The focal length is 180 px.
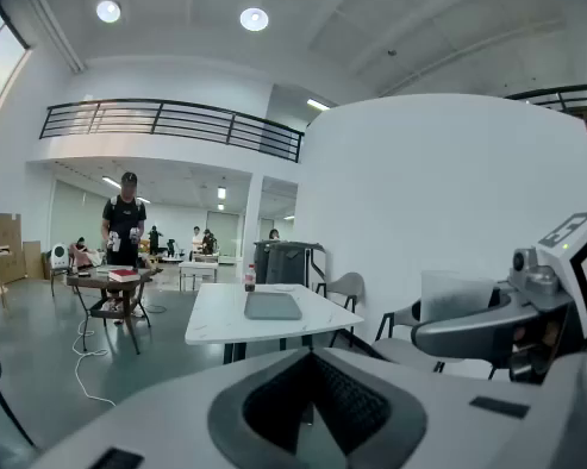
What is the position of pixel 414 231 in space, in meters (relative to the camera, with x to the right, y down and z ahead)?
(1.050, -0.051, 1.368)

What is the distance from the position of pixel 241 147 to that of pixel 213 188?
202.2 cm

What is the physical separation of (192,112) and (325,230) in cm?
353.9

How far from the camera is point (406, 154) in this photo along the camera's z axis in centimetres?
153.3

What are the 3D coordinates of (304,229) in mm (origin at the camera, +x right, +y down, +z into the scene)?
(189, -98, 3201)

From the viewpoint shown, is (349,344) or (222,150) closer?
(349,344)

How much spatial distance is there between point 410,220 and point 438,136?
0.822m

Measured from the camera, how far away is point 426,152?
1333 mm

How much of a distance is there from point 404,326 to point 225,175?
14.502 ft

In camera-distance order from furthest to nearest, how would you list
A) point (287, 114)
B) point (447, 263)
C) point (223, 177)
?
point (287, 114), point (223, 177), point (447, 263)

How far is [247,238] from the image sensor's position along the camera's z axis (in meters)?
3.384

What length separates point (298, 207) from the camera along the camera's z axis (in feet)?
11.643

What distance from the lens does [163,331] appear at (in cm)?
156.8

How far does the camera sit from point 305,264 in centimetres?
206.1

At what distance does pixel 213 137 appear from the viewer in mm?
3305

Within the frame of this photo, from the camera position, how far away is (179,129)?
3.056 m

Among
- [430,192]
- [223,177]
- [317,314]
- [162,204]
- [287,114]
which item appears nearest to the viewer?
[317,314]

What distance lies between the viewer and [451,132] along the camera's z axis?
110.9 centimetres

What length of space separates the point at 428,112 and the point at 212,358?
303.5 centimetres

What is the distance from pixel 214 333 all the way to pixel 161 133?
3.953 m

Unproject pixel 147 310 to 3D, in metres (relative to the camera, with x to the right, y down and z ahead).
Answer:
(-2.073, 0.980, 2.000)

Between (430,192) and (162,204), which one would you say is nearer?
(430,192)

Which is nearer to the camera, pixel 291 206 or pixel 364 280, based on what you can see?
pixel 364 280
